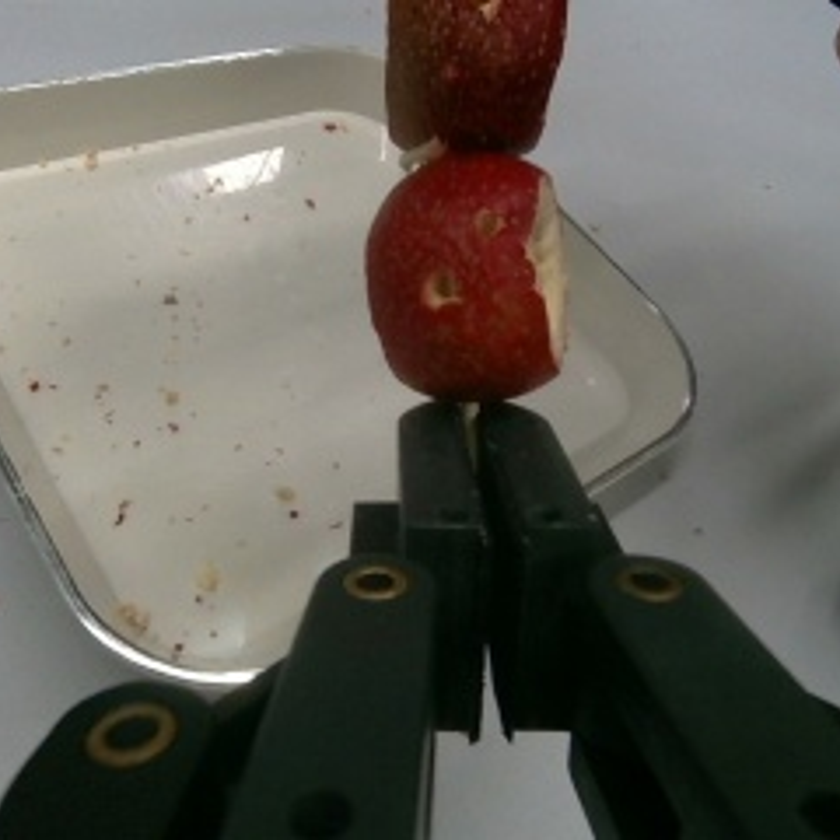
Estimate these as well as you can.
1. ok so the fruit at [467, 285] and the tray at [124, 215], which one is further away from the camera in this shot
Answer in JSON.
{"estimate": "tray"}
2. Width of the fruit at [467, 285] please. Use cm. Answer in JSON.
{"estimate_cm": 2.4}
